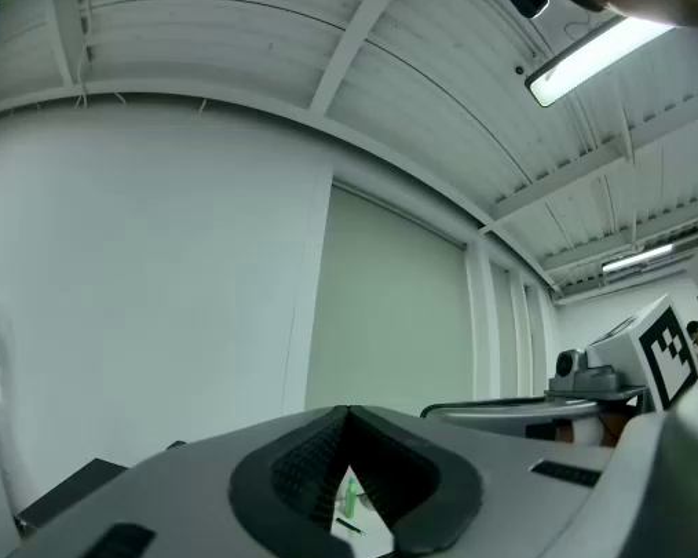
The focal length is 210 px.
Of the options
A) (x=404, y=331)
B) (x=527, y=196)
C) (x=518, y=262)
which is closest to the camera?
(x=404, y=331)

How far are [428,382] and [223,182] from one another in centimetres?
179.2

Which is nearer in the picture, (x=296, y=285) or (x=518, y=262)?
(x=296, y=285)

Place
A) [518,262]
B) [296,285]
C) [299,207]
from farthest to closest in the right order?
[518,262]
[299,207]
[296,285]

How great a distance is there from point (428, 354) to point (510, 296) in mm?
1770

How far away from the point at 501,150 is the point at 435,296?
136.9 cm

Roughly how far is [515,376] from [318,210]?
2694 millimetres

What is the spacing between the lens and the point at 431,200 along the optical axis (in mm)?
1750

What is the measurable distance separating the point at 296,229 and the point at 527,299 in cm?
343.4

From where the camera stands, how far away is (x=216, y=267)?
0.827 metres

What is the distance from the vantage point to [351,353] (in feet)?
3.717

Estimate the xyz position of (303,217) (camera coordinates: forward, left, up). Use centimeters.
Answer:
(110.8, 24.4, 34.0)

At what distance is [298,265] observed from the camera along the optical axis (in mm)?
1001

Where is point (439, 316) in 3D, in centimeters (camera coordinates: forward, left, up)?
(157.6, -73.4, -28.8)

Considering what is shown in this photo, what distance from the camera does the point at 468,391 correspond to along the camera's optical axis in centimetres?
148.8

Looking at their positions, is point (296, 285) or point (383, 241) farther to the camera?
point (383, 241)

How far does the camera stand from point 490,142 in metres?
1.358

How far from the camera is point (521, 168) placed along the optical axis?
1474 millimetres

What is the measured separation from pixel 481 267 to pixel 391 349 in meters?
1.328

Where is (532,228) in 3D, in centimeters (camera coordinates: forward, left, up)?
(207.2, -222.7, 69.0)

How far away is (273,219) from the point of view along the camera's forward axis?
1.024m

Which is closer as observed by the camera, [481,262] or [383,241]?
[383,241]

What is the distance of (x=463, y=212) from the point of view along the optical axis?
197.5cm
